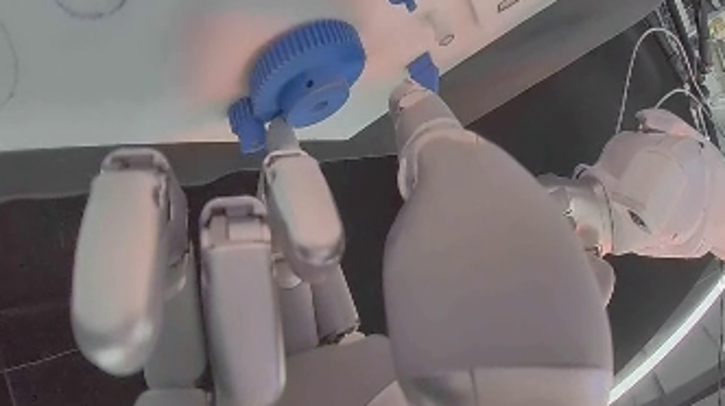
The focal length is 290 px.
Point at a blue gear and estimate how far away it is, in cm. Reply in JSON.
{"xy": [306, 75], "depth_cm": 12.9}
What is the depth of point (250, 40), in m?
0.112
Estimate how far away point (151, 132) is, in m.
0.130
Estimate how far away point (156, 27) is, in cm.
8.0
